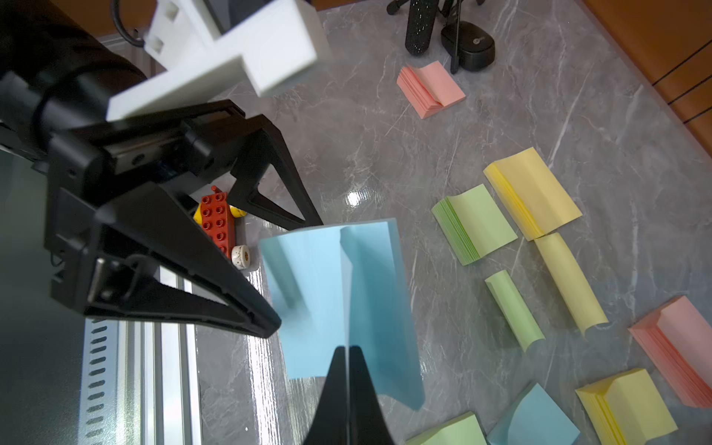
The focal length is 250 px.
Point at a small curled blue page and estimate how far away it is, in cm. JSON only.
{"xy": [335, 267], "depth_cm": 10.5}
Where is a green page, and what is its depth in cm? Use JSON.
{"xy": [508, 297], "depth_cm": 28.7}
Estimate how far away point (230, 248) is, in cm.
29.8
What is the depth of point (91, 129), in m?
0.091
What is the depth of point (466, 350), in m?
0.279
